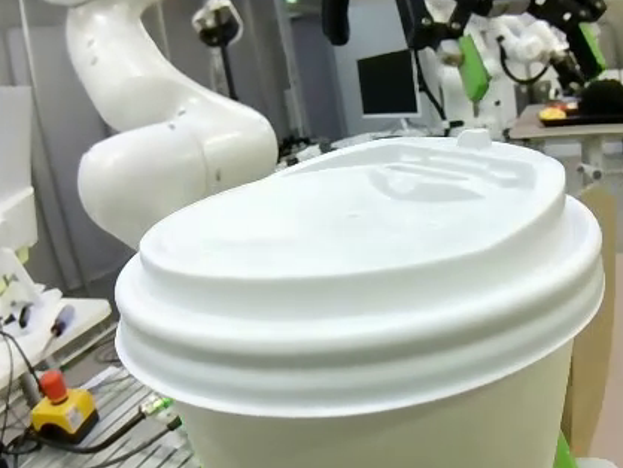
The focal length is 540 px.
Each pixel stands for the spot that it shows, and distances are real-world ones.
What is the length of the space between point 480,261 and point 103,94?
2.169 feet

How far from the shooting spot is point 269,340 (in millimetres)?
62

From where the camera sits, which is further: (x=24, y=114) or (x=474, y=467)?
(x=24, y=114)

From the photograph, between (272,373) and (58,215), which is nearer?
(272,373)

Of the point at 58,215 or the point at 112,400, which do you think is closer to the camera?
the point at 112,400

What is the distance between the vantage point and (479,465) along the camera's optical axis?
69 mm

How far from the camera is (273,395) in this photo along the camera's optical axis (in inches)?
2.50

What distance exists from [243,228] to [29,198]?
120.7 cm

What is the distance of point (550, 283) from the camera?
0.07m

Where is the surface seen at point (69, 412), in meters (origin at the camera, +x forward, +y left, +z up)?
(0.717, 0.362, -0.253)

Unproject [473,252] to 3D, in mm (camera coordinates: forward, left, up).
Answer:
(63, -19, -2)

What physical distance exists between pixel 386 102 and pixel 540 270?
305.5cm

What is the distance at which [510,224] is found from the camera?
0.226 feet

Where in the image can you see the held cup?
(367,358)

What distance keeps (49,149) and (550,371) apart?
12.498ft

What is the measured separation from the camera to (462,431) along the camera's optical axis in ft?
0.21

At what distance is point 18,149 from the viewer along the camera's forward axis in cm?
109.7

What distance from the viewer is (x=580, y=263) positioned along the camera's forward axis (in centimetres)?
6.9
